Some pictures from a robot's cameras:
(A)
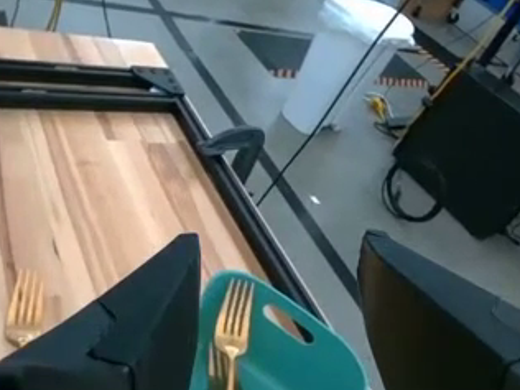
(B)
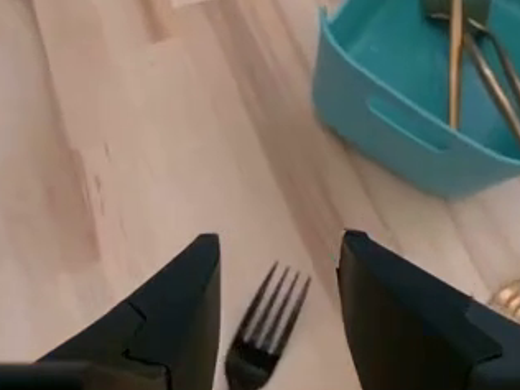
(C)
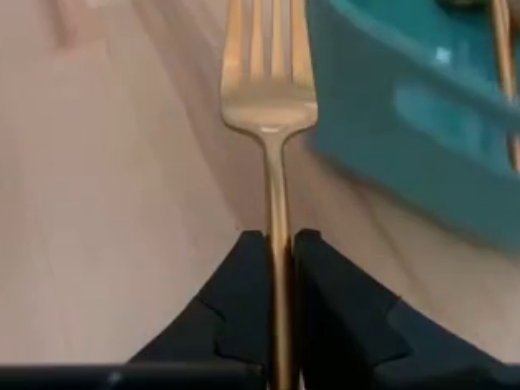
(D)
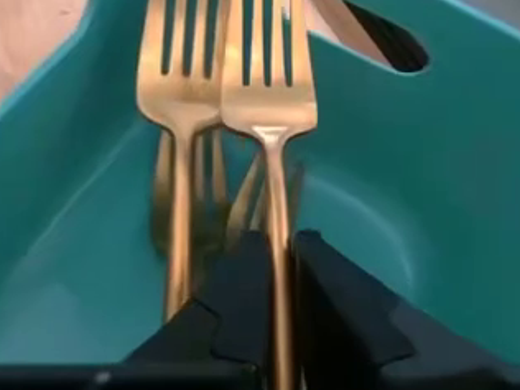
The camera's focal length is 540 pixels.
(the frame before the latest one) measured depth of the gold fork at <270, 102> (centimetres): 12.8
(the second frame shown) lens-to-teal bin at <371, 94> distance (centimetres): 27.2
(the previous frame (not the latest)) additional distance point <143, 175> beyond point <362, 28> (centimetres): 6.3
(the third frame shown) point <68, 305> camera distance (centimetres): 18.2
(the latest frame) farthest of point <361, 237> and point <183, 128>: point <361, 237>
